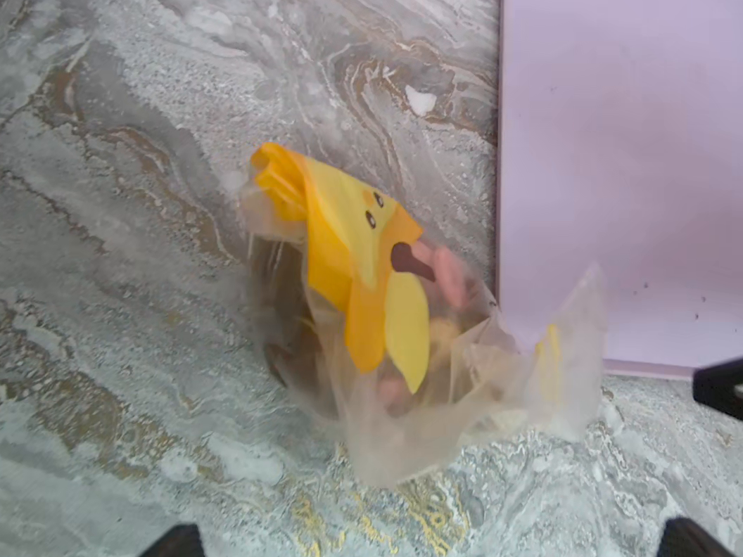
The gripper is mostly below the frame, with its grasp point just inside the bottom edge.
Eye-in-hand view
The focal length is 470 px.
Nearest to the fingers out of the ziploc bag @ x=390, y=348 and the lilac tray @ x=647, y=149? the ziploc bag
